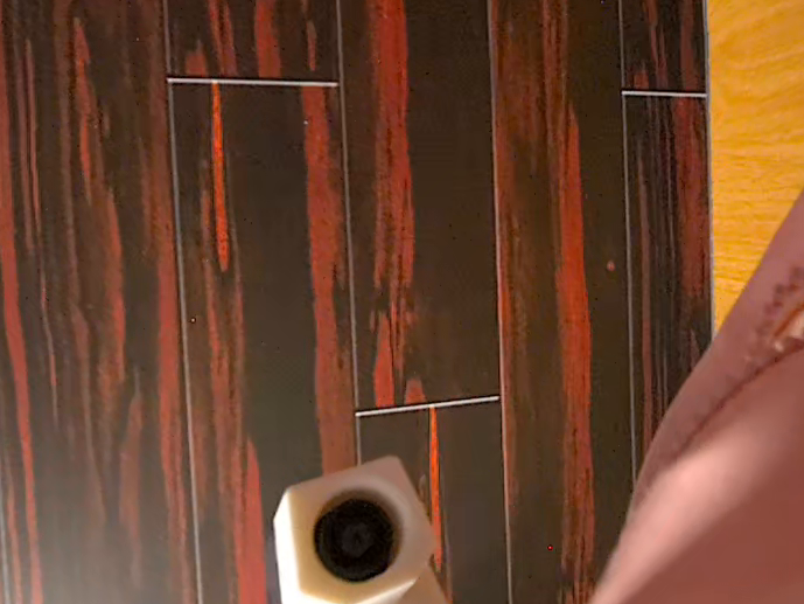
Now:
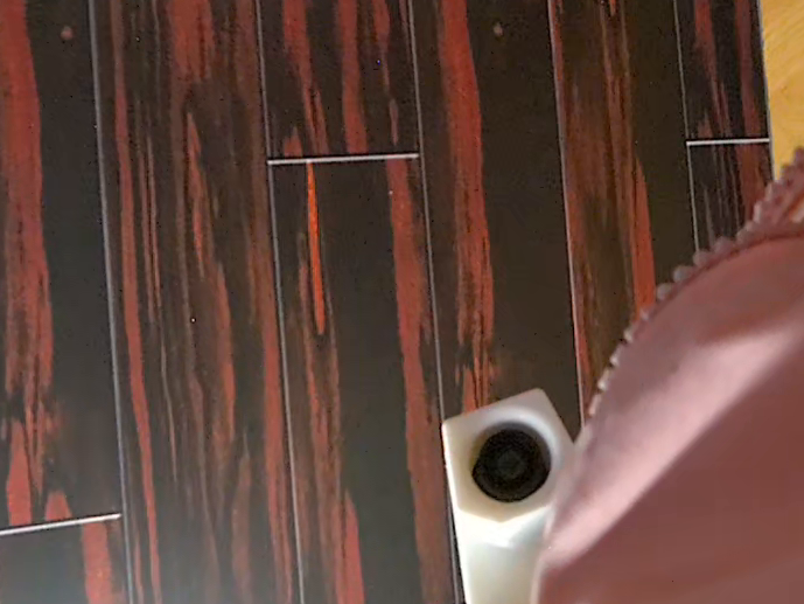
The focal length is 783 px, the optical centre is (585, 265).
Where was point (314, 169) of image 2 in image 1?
[220, 91]
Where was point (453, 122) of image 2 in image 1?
[376, 50]
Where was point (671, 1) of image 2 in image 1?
out of view
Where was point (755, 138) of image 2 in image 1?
[692, 93]
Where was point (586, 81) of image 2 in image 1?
[521, 18]
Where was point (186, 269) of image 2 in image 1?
[71, 192]
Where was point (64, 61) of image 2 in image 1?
out of view
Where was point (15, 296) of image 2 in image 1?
out of view
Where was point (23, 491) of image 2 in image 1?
out of view
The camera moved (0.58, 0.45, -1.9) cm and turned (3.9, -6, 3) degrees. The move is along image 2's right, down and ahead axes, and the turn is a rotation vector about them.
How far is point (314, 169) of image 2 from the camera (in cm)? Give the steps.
In image 1: (220, 91)
Lens distortion: small, but non-square pixels can throw off triangulation
Depth ≈ 59.2 cm
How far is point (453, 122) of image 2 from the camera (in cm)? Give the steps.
In image 1: (376, 50)
Lens distortion: small, but non-square pixels can throw off triangulation
Depth ≈ 62.1 cm
